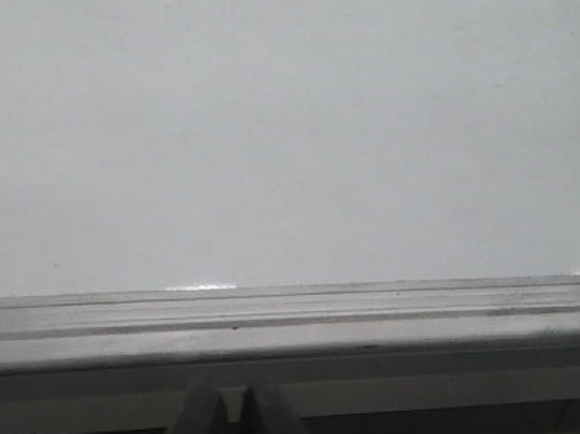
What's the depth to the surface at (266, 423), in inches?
3.8 in.
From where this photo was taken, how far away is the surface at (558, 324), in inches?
8.8 in.
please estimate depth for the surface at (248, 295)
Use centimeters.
20.8 cm.
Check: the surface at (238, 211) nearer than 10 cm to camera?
No.
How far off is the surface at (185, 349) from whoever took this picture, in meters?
0.196 m.
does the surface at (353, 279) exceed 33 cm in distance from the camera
No.
